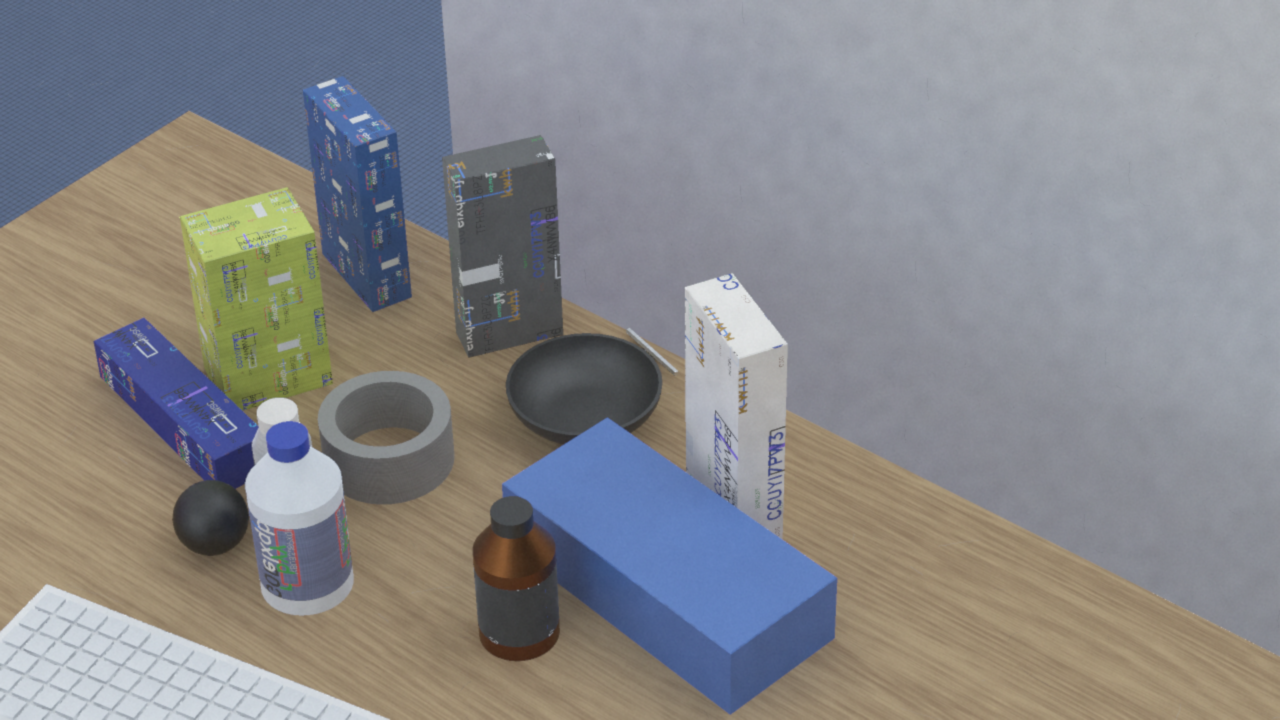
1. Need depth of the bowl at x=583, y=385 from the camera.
6.9 feet
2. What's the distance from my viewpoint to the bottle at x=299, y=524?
6.1 feet
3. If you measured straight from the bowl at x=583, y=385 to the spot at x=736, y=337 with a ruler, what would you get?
0.9 feet
